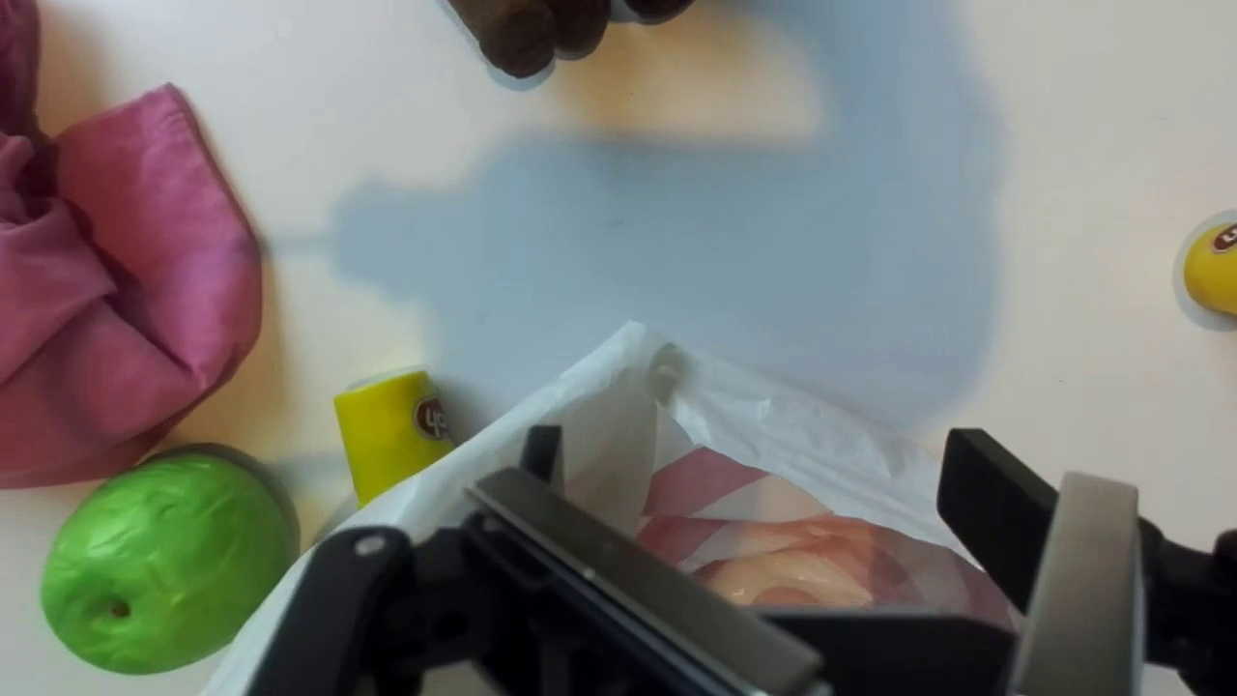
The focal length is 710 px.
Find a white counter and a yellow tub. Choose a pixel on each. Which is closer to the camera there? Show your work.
White counter: pixel (1092, 144), depth ≈ 29.5 cm
Yellow tub: pixel (383, 436), depth ≈ 26.5 cm
Comparison: 26.5 < 29.5
Answer: yellow tub
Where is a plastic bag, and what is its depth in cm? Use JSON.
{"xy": [772, 417], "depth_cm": 26.6}
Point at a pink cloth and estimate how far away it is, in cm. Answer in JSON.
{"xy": [125, 290], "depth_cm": 29.2}
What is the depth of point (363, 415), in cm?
26.6
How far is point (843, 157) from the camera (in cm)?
29.4
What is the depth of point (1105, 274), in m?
0.304
